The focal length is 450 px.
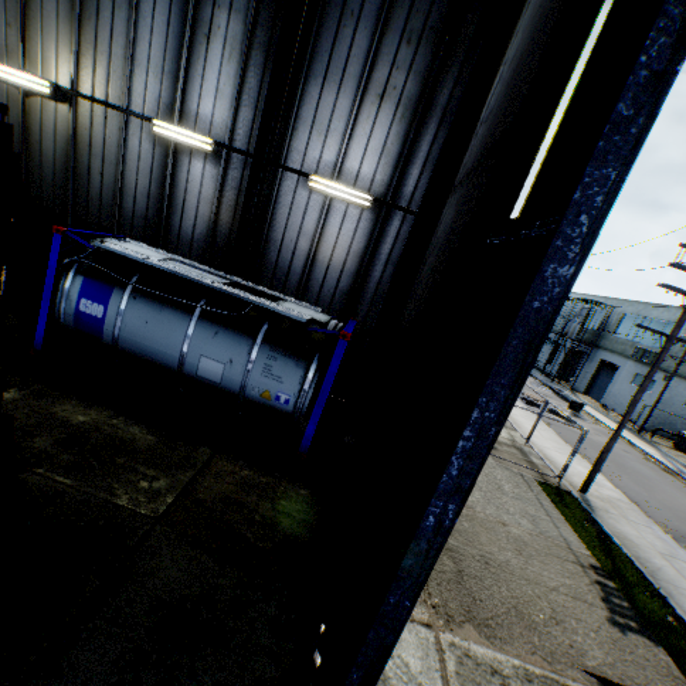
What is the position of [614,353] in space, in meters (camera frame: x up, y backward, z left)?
(-1.21, -45.31, -25.69)

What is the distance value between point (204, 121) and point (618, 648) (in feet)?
46.4

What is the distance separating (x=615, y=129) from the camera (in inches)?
102

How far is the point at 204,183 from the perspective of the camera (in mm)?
12352

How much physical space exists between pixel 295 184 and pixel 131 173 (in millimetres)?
4663

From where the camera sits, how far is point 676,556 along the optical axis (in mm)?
14002

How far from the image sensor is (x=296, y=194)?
12.2 m

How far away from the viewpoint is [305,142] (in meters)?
11.7

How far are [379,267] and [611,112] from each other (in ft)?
32.9

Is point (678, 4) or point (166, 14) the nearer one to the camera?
point (678, 4)

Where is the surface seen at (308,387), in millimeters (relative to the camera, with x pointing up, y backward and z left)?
(-998, -9805, 798)

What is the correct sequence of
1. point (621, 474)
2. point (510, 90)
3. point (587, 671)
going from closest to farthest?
point (510, 90) < point (587, 671) < point (621, 474)

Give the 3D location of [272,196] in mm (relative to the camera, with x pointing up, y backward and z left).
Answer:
(3855, -12249, 1925)

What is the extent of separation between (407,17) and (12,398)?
11366mm

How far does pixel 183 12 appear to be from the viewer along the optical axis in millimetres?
10981

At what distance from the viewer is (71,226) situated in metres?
13.3

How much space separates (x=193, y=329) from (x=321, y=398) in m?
3.21

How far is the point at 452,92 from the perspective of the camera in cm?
1093

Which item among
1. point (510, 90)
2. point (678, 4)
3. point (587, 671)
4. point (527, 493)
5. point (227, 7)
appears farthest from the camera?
point (527, 493)

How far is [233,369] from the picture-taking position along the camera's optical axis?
9888mm

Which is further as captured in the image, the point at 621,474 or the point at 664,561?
the point at 621,474

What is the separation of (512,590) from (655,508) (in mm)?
14415

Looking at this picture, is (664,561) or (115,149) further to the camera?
(664,561)
